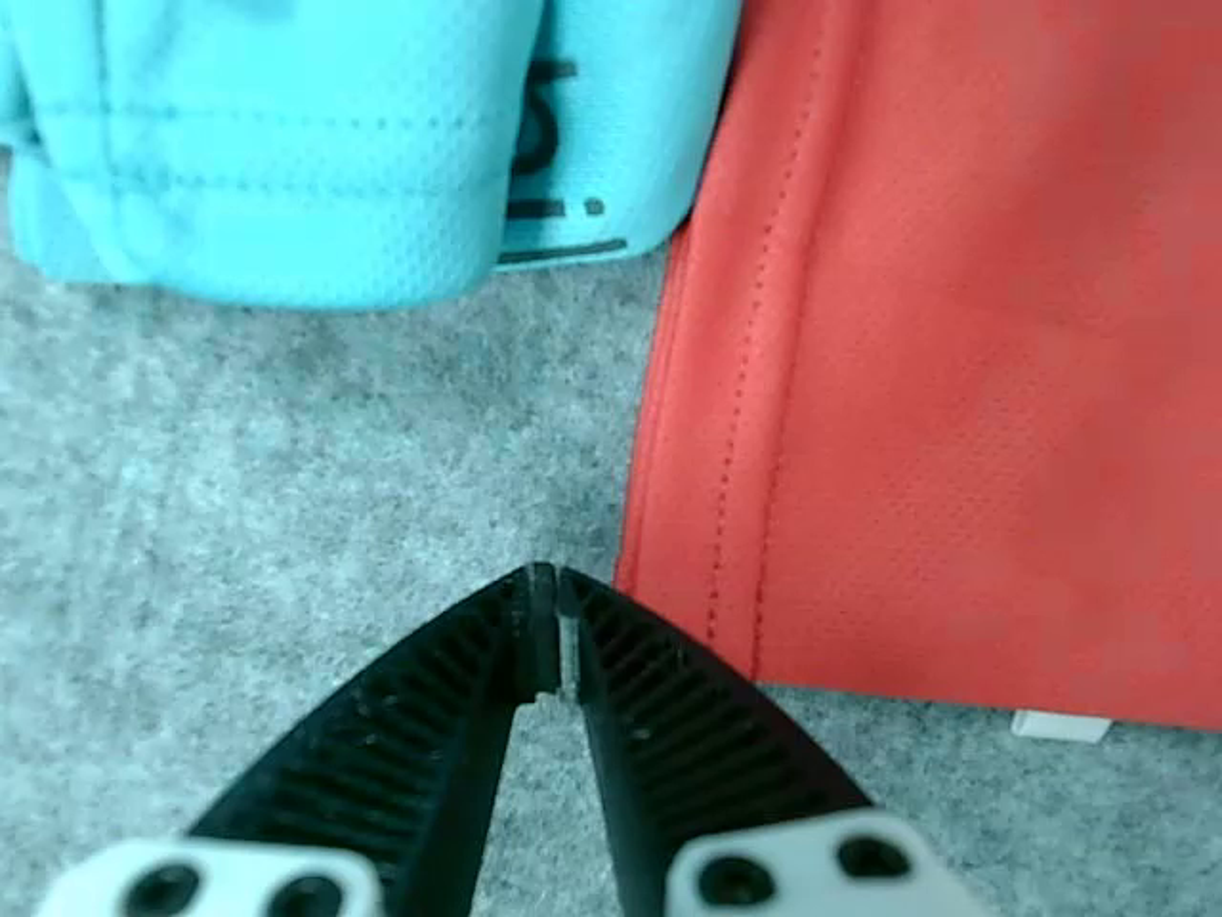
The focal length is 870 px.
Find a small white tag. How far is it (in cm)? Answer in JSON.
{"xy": [1060, 726], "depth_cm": 13.8}
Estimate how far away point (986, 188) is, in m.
0.119
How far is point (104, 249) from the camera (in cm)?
9.7
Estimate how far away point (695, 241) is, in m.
0.116
